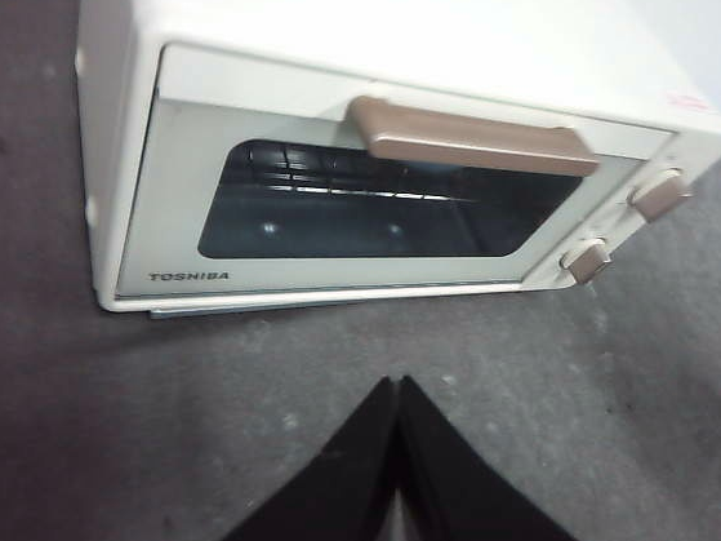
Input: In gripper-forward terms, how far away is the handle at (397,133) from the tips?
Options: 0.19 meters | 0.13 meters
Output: 0.13 meters
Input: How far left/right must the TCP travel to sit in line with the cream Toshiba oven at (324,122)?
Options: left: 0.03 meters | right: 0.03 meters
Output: left: 0.03 meters
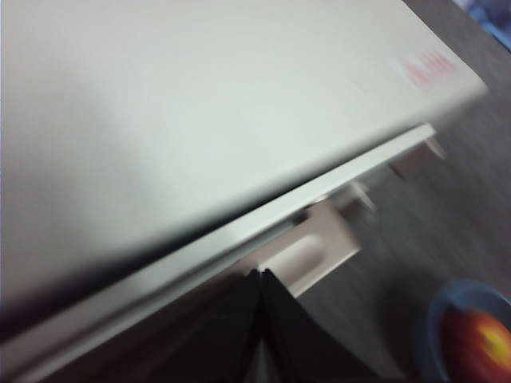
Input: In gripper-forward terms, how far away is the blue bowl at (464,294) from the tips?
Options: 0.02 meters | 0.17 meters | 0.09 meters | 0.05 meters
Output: 0.17 meters
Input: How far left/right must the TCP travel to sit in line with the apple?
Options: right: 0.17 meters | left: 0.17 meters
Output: right: 0.17 meters
